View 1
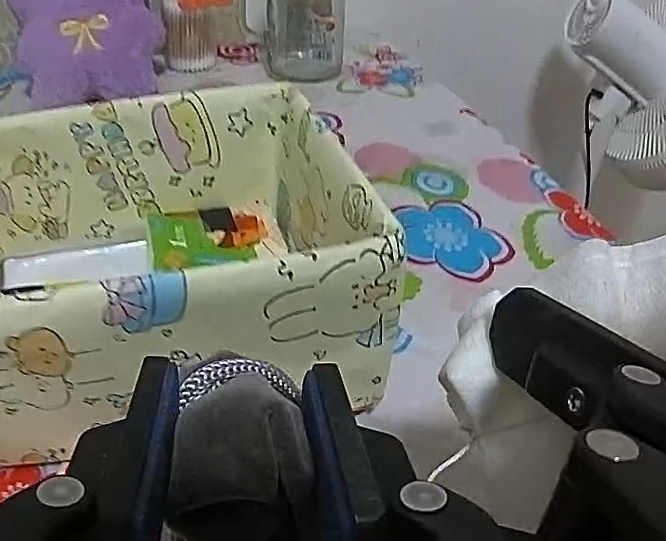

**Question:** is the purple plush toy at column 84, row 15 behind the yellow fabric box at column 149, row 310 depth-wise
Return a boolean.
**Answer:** True

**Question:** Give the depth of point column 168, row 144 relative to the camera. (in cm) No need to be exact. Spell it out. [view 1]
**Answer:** Thirty-one centimetres

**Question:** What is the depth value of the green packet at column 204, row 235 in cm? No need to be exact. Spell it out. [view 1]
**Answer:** Thirty-two centimetres

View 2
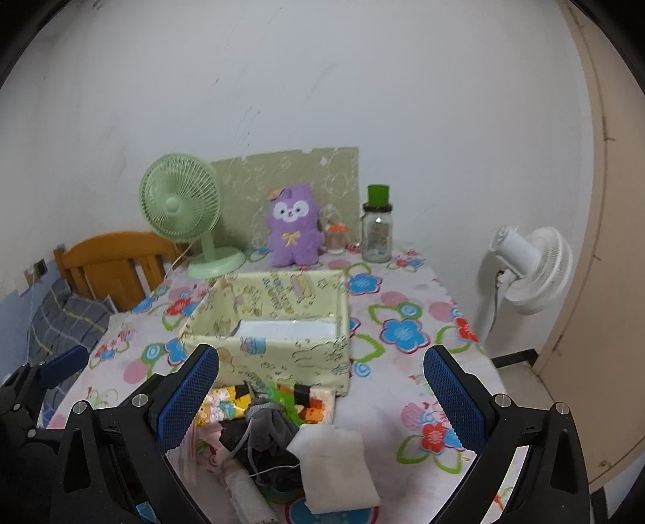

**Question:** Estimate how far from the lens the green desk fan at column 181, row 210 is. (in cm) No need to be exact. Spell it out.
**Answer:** Forty-six centimetres

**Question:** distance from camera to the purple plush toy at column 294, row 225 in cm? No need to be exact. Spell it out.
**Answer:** Fifty-nine centimetres

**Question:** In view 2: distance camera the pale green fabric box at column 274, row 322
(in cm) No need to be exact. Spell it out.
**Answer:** Forty centimetres

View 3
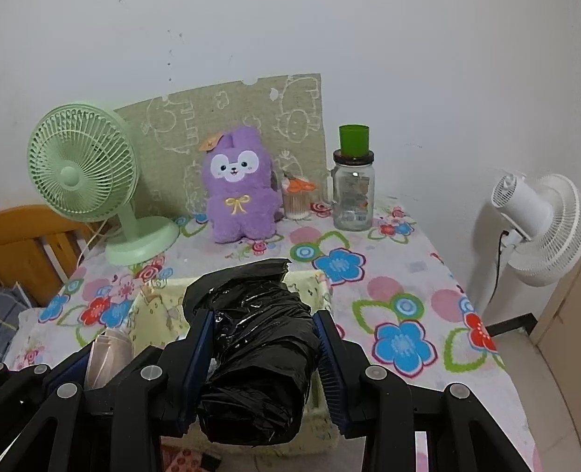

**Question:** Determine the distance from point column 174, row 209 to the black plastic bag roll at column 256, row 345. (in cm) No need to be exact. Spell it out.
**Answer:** Sixty-two centimetres

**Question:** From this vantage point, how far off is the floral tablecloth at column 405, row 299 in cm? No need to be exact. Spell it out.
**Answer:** Thirty-seven centimetres

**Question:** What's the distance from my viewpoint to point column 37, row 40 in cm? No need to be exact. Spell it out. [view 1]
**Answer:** Forty-seven centimetres

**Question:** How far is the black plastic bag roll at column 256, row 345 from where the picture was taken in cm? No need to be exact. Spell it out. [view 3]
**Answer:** Nine centimetres

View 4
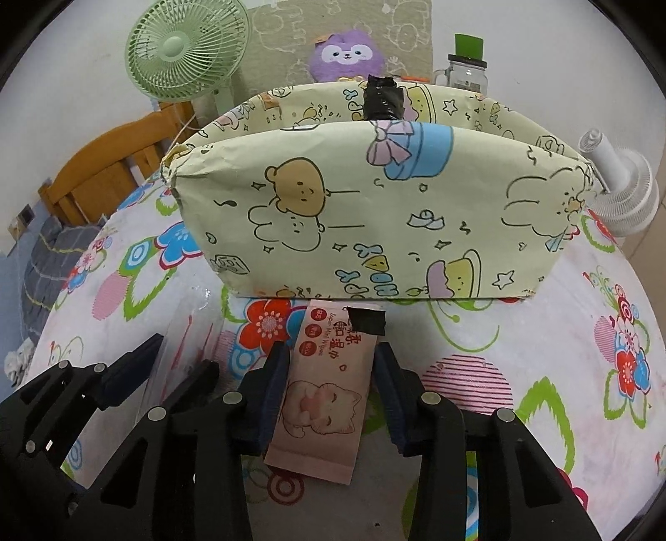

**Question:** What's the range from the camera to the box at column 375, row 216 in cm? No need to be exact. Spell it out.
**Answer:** Nine centimetres

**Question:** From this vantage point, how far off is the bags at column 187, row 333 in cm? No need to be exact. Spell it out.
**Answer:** Fourteen centimetres

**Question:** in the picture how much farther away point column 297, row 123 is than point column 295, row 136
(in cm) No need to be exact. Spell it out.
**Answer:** Twelve centimetres

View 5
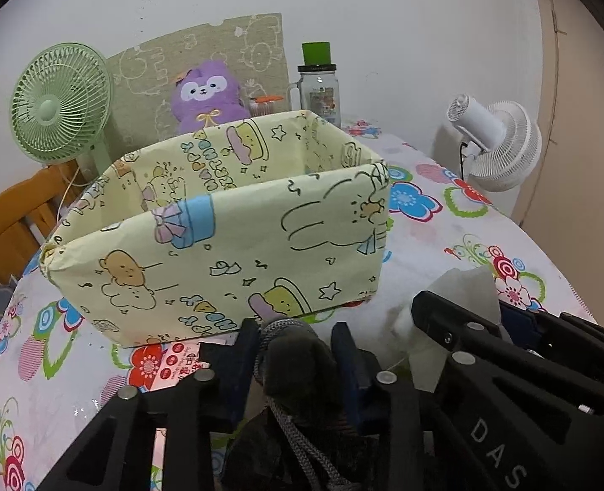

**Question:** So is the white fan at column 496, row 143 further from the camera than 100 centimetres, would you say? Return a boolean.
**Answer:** False

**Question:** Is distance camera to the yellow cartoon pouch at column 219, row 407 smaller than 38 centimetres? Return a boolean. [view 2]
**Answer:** True

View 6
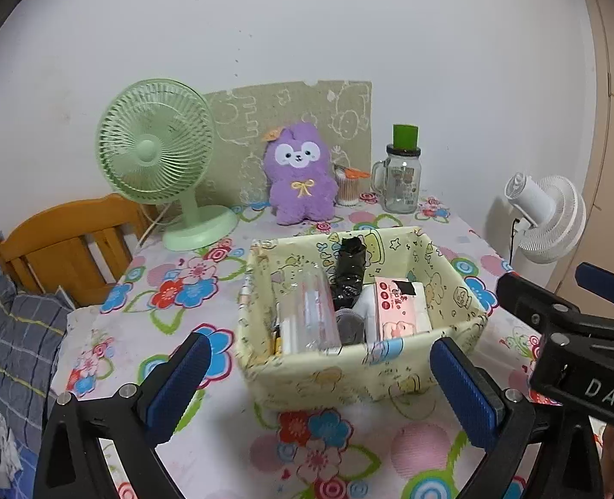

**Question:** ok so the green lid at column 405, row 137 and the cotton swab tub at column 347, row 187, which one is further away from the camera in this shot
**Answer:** The cotton swab tub

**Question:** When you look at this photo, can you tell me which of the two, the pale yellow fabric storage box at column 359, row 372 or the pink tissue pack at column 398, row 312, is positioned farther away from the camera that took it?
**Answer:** The pink tissue pack

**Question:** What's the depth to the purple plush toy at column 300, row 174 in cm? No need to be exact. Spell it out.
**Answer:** Forty-nine centimetres

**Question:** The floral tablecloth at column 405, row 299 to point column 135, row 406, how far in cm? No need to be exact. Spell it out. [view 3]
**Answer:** Thirty-seven centimetres

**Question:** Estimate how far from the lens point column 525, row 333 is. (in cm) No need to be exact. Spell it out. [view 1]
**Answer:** Twelve centimetres

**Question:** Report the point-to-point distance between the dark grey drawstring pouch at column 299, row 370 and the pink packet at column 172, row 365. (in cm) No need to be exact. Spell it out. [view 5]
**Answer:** Nine centimetres

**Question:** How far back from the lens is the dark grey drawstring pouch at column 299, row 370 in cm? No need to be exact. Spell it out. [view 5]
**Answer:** Nine centimetres

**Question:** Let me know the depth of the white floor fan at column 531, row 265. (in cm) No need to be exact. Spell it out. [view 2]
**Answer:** Fifty-two centimetres

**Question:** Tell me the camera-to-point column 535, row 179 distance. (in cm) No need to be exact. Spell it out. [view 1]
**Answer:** Forty-six centimetres

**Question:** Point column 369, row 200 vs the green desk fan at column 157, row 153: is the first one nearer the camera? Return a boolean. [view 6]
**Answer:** False

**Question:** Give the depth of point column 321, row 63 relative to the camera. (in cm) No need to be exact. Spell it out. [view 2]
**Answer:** Forty-eight centimetres

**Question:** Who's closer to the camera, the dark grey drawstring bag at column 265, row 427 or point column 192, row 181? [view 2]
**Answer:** The dark grey drawstring bag at column 265, row 427

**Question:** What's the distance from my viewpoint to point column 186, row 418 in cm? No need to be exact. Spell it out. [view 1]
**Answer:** Ten centimetres

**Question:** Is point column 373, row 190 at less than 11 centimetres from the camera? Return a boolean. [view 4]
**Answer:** True

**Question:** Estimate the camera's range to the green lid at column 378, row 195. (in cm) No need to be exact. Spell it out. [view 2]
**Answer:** Fifty-three centimetres

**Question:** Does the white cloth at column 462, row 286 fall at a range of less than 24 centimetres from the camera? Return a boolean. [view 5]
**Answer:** True

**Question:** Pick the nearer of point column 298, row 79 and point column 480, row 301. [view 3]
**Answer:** Point column 298, row 79

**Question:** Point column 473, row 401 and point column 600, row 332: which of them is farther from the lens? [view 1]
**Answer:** Point column 473, row 401

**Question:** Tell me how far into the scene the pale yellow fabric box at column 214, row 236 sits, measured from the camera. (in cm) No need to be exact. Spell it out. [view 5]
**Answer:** Eleven centimetres

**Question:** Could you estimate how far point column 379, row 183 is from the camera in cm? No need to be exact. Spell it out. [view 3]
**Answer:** Sixty-three centimetres

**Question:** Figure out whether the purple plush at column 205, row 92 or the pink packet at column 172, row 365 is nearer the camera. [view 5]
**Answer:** The pink packet

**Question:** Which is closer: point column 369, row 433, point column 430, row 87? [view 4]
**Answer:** Point column 369, row 433

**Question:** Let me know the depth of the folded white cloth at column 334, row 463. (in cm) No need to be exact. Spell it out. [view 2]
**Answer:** Seventeen centimetres

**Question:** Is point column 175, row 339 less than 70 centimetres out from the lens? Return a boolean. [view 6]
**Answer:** True

